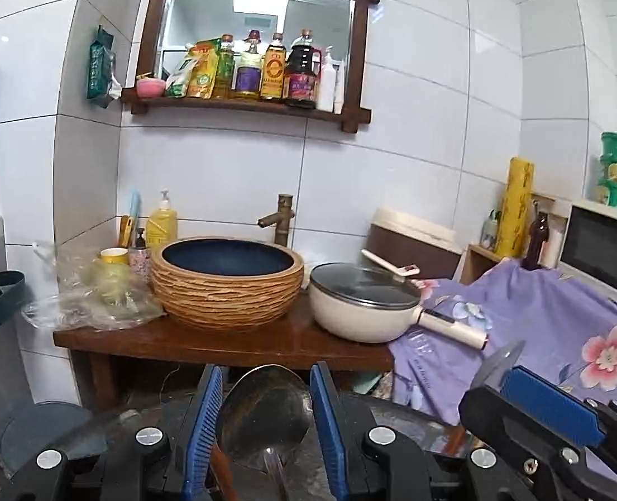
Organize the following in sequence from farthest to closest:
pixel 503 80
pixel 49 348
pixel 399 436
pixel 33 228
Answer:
pixel 503 80
pixel 49 348
pixel 33 228
pixel 399 436

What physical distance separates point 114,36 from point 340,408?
106.1cm

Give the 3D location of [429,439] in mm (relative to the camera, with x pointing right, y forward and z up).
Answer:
(213, 486, -308)

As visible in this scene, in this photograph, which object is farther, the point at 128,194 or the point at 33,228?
the point at 128,194

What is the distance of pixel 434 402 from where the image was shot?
693 millimetres

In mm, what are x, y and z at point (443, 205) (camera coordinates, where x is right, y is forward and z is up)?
(497, 1192, 170)

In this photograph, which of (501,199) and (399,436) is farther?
(501,199)

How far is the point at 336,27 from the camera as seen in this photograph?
976 millimetres

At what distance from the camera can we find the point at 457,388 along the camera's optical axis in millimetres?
702

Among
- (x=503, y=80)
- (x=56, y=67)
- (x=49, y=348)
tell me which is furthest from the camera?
(x=503, y=80)

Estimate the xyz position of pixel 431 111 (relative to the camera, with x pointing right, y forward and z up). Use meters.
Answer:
(0.444, 1.098, 0.495)

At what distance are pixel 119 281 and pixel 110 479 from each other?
77.5cm

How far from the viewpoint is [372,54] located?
3.327ft

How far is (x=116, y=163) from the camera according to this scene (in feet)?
3.092

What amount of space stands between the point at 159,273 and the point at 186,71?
1.941ft

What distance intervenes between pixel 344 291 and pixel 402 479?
2.312ft

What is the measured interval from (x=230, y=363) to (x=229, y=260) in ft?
1.212

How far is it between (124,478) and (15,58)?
0.900 meters

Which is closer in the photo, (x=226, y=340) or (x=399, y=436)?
(x=399, y=436)

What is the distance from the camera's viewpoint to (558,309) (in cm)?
76.9

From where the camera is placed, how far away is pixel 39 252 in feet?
1.897

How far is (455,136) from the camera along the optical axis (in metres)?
1.135

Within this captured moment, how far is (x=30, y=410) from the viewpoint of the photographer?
60.7 cm
